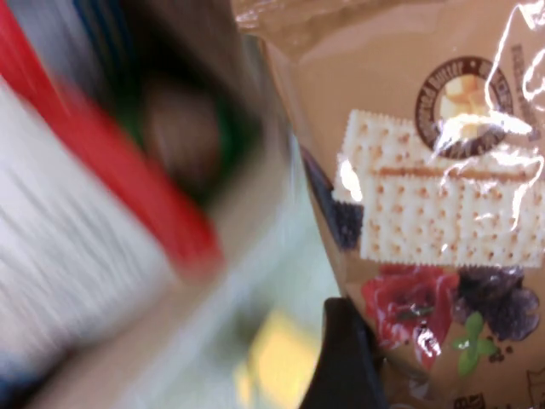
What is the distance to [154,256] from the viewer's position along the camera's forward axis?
184 millimetres

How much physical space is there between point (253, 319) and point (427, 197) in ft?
0.859

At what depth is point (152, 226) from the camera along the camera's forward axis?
17.8cm

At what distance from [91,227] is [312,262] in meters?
0.182

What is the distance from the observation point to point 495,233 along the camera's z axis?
0.087m

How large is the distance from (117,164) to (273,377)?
0.174 metres

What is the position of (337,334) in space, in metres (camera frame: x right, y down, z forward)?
(0.013, 0.023, 0.095)

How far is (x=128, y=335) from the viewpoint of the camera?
204mm

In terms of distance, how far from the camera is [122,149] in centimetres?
17.7

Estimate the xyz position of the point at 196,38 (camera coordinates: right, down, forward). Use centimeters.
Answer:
(-2.9, -6.8, 20.5)

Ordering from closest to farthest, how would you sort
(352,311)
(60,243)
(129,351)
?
1. (352,311)
2. (60,243)
3. (129,351)

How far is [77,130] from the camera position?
17.7cm

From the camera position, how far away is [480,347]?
0.091 meters

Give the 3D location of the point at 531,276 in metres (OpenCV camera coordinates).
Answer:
(0.045, 0.011, 0.088)

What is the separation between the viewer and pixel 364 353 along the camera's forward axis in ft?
0.287

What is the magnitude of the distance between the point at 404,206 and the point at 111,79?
7.15 inches

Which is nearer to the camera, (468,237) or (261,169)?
(468,237)

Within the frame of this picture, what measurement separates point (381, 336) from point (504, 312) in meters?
0.021

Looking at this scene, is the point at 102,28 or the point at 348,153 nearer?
the point at 348,153

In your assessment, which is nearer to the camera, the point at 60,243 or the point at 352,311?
the point at 352,311

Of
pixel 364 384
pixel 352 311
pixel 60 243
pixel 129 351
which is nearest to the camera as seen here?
pixel 364 384

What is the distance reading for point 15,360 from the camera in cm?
20.0
